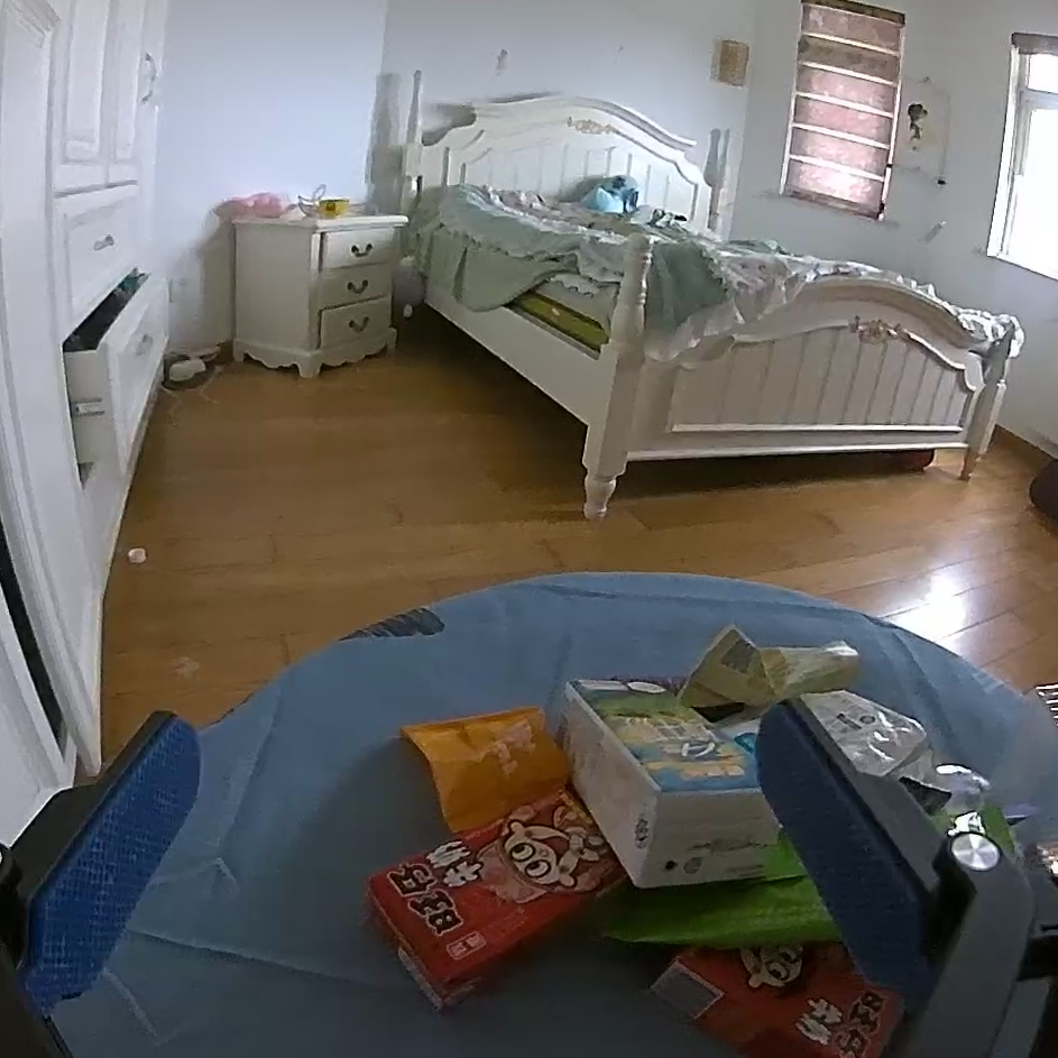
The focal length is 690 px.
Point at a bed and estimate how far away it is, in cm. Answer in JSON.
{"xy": [719, 333], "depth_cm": 163.1}
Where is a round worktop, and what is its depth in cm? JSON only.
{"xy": [293, 1040], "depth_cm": 17.4}
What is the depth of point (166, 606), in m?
1.275
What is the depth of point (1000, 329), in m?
2.077
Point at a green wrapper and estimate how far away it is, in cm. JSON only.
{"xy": [708, 911], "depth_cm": 19.9}
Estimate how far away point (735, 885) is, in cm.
20.6
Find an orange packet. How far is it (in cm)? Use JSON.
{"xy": [484, 760], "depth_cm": 28.0}
